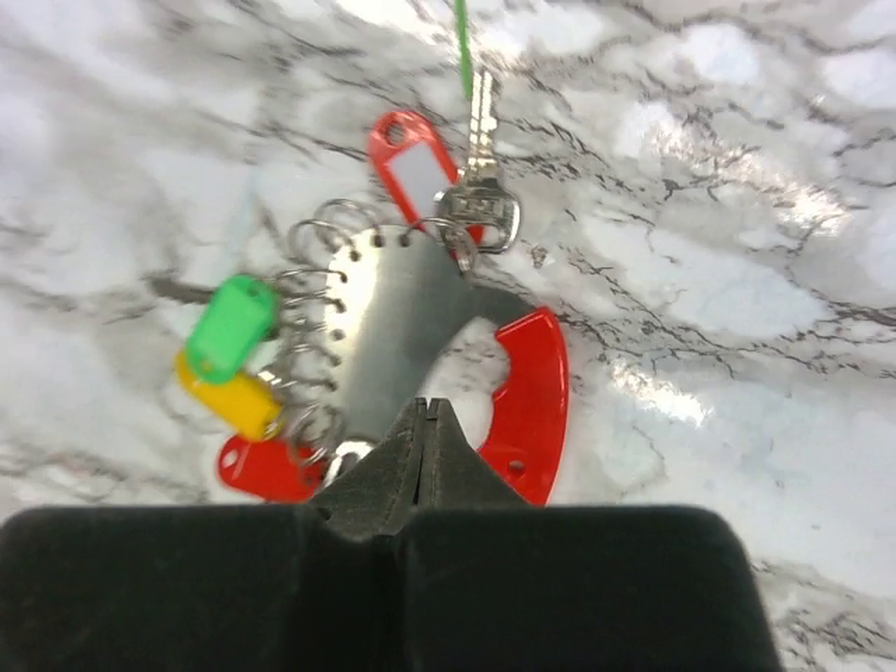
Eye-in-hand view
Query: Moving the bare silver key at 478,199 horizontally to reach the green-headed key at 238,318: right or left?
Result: Left.
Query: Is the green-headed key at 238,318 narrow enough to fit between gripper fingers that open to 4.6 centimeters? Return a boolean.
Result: True
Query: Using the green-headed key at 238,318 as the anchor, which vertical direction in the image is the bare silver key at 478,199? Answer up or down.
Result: Up.
